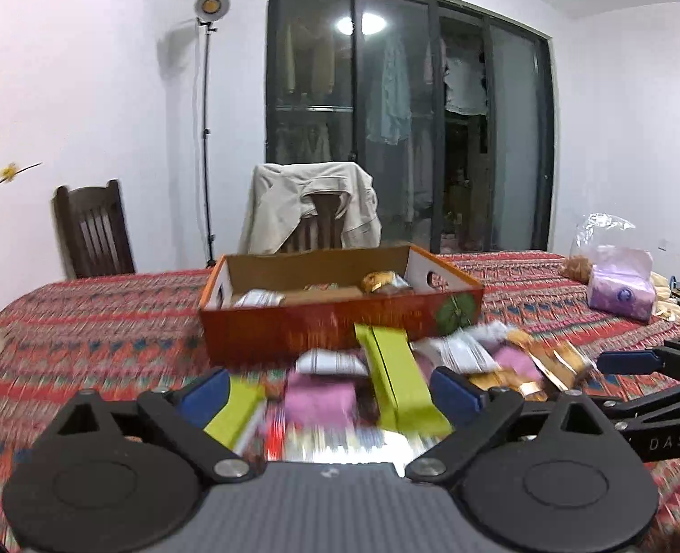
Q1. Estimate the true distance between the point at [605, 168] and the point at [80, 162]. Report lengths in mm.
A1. I get 3153 mm.

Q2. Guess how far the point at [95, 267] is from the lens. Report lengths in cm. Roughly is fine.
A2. Around 79 cm.

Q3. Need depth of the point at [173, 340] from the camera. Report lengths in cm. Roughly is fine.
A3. Somewhere near 37 cm.

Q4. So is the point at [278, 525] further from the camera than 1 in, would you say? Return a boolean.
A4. True

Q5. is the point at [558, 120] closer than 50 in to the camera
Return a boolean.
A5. False

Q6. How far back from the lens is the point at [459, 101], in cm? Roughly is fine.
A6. Approximately 262 cm.

